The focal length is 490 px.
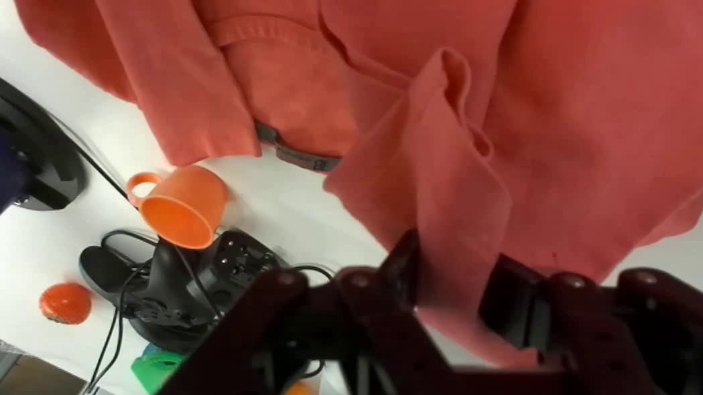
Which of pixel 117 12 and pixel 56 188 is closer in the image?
pixel 117 12

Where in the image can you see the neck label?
[307, 159]

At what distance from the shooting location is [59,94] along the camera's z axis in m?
0.345

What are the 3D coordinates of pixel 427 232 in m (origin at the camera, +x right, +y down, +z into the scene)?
(0.022, 0.010, 0.145)

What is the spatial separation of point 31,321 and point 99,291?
15.69 inches

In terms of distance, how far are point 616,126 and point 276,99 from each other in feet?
0.570

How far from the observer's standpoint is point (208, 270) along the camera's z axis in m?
0.374

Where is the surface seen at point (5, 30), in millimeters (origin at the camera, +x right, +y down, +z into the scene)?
(-224, -109, 313)

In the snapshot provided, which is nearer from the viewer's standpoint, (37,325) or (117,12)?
(117,12)

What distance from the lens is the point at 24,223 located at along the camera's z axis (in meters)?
0.513

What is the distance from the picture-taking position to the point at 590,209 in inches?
9.65

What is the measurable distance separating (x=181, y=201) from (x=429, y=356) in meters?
0.267

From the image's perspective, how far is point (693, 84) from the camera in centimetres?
19.9

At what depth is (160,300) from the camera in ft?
1.476

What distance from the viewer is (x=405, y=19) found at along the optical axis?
20.7cm

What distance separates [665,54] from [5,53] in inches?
15.18

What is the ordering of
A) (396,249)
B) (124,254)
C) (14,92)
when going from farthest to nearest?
(124,254)
(14,92)
(396,249)

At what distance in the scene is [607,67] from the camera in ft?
0.674

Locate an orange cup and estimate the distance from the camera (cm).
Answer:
[194, 186], 33.7 cm
